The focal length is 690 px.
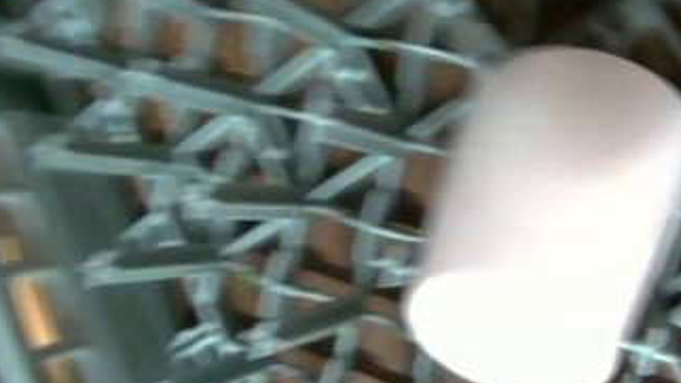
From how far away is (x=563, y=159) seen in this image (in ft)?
0.611

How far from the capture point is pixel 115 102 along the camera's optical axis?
0.358m

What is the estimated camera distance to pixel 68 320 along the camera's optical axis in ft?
0.976

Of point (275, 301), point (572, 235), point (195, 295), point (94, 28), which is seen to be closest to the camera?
point (572, 235)

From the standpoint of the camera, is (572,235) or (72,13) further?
(72,13)

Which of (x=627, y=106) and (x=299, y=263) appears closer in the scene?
(x=627, y=106)

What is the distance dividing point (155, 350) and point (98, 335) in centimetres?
3.1

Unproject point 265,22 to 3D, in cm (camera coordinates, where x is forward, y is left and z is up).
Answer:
(31.2, 3.4, 7.5)

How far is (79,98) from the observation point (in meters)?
0.376

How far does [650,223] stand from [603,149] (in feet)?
0.077

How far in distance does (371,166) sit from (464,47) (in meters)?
0.062

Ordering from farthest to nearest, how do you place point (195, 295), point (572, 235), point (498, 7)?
point (195, 295)
point (498, 7)
point (572, 235)

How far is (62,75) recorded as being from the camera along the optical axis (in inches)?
14.78

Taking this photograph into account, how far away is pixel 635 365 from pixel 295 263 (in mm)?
151

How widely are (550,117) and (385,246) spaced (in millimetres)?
120

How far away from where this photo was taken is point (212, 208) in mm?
244

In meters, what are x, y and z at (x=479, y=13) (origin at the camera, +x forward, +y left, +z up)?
(0.283, -0.056, 0.072)

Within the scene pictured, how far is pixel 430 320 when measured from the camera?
0.635ft

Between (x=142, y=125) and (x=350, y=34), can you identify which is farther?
(x=142, y=125)

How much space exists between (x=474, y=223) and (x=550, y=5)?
12.5cm

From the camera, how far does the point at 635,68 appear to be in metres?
0.199

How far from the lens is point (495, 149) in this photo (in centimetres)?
19.7

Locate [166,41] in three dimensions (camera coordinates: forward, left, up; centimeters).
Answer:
(35.3, 8.9, 7.6)
